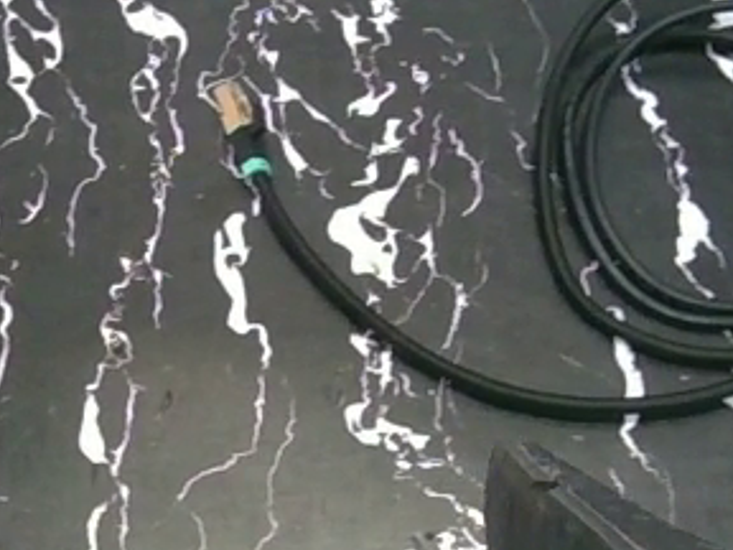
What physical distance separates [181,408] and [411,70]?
17.5 cm

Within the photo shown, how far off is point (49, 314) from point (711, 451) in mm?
249

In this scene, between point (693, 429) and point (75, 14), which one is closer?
point (693, 429)

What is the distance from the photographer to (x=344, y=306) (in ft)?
1.380

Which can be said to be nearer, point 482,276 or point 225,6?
point 482,276

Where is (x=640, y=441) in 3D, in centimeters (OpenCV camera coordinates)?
(9.6, 6.0, 40.6)

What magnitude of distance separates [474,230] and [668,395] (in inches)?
3.75

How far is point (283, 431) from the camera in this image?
40.2cm

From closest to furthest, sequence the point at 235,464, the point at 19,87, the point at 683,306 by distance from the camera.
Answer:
the point at 235,464
the point at 683,306
the point at 19,87

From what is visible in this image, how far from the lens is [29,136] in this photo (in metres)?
0.455

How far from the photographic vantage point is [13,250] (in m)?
0.431

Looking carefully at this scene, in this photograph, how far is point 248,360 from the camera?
1.358 ft

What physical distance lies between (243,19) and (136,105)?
6.3 cm

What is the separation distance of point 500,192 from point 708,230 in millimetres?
80

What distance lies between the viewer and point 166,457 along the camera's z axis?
0.395 m

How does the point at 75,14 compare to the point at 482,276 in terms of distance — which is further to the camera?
the point at 75,14

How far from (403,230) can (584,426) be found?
10.2cm

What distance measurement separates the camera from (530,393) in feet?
1.327

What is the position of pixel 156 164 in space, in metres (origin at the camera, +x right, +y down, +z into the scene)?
(-0.087, -0.045, 0.451)

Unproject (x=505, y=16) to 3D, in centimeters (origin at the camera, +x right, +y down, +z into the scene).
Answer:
(5.7, -11.0, 49.0)

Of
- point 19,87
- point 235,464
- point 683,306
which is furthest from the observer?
point 19,87

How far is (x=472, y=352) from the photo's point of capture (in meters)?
0.419

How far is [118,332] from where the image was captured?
41.7 centimetres
